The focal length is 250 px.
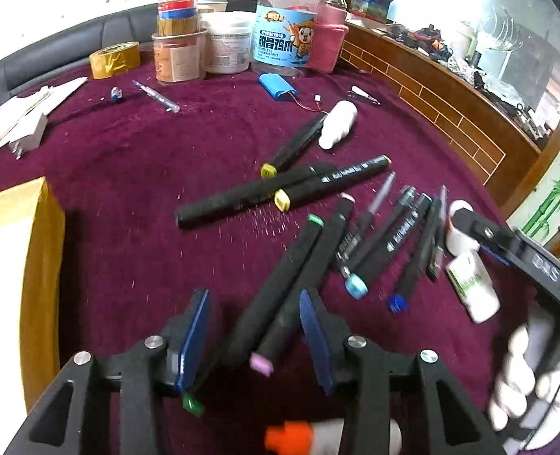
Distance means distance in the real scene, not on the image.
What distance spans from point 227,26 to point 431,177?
0.365 metres

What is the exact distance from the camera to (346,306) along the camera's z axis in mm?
157

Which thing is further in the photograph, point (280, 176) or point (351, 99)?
point (351, 99)

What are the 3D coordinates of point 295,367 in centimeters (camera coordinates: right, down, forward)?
(1.0, 8.0, 12.8)

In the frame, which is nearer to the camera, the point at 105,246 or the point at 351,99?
the point at 105,246

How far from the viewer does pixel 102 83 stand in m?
0.307

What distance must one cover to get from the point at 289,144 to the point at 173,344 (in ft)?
0.664

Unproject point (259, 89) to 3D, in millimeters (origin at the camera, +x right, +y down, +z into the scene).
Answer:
(-26, -202, 327)

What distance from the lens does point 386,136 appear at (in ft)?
1.022

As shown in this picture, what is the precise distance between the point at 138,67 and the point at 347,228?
47.7 centimetres

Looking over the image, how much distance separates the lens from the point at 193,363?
0.075 meters

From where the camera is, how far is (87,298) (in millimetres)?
123

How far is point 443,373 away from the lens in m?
0.059

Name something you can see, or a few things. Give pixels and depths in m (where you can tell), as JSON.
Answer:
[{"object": "orange-capped white bottle", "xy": [328, 443]}, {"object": "pink-capped marker", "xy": [296, 300]}, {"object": "green-capped marker", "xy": [267, 292], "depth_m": 0.141}, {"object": "tape roll", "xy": [115, 59], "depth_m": 0.313}, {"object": "maroon tablecloth", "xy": [145, 166], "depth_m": 0.201}]

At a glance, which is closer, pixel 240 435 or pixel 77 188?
pixel 240 435

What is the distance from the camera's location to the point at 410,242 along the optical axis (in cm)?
20.2

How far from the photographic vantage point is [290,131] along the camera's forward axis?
0.269m
